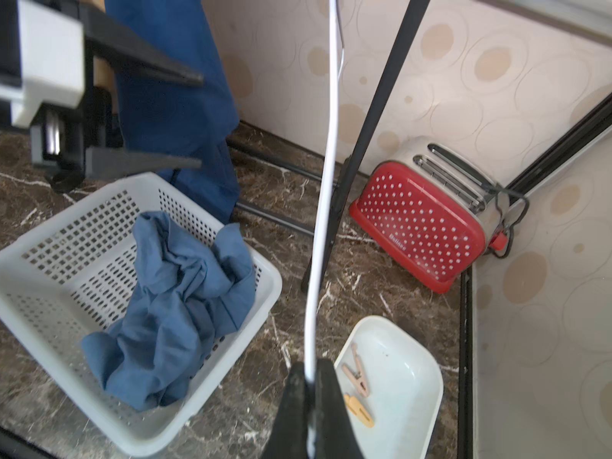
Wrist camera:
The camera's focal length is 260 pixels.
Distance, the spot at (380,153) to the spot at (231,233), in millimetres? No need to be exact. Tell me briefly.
Approximately 478 mm.

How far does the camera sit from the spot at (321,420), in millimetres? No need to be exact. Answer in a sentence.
It's 66 mm away.

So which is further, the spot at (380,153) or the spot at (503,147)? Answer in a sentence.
The spot at (380,153) is further away.

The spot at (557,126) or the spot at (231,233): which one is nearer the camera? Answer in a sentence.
The spot at (231,233) is in front.

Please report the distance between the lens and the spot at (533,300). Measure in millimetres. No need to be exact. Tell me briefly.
Close to 471 mm.

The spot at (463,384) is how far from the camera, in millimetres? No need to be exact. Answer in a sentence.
It's roughly 494 mm from the lens.

